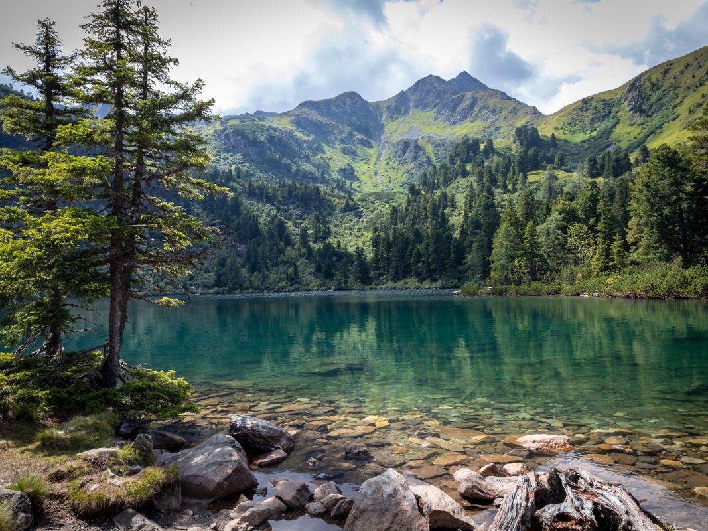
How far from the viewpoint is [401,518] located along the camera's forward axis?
23.6ft

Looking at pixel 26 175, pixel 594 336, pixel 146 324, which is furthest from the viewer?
pixel 146 324

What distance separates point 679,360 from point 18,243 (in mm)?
30945

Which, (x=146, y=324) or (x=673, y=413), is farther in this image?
(x=146, y=324)

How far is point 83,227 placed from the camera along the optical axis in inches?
465

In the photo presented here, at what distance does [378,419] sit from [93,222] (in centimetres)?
1180

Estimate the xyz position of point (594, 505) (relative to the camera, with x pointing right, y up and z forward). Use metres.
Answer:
(3.44, -3.44, 5.62)

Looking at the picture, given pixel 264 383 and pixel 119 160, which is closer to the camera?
pixel 119 160

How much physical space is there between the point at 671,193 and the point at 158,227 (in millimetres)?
80417

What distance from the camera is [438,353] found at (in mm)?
28712

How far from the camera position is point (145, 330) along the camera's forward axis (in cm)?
5201

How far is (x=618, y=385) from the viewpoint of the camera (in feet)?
58.8

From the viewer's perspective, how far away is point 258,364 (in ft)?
92.8

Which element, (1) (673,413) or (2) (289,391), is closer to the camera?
(1) (673,413)

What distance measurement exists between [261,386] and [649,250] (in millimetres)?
75108

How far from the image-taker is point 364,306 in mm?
78801

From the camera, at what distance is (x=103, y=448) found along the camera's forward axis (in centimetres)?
972

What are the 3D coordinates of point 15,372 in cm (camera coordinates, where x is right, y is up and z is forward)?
(-1160, -369, 1351)

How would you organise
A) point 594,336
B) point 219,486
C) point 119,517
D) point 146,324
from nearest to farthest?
point 119,517, point 219,486, point 594,336, point 146,324

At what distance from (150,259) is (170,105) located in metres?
6.00

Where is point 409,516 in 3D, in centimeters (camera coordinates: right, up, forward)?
(102, -463, 723)

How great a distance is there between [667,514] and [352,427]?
354 inches

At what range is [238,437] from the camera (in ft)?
40.1
